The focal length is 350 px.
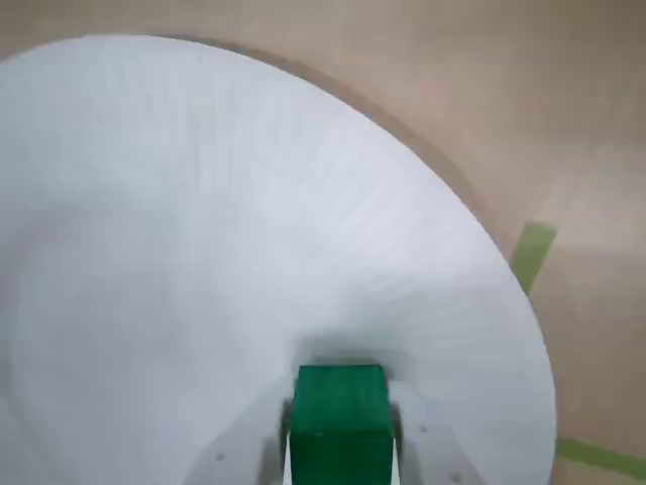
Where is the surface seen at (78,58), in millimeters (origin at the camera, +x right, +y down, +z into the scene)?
(-60, -58, 97)

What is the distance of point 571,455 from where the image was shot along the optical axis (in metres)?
0.119

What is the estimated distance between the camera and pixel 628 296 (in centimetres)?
9.9

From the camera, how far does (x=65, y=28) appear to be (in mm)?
103

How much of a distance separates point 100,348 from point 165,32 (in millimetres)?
113

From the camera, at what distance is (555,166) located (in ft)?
0.306

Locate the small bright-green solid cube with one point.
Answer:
[342, 418]

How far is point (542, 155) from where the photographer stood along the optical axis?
0.305 ft

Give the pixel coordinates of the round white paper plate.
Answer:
(203,254)

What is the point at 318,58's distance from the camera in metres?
0.095

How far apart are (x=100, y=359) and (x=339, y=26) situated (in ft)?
0.465

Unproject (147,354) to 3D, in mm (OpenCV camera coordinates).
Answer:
(-57, 34, 136)

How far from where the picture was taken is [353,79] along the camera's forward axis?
0.095 m

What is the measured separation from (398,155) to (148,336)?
0.357 feet

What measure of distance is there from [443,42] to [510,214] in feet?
0.161

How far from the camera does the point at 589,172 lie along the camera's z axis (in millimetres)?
92

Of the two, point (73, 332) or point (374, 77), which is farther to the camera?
point (73, 332)
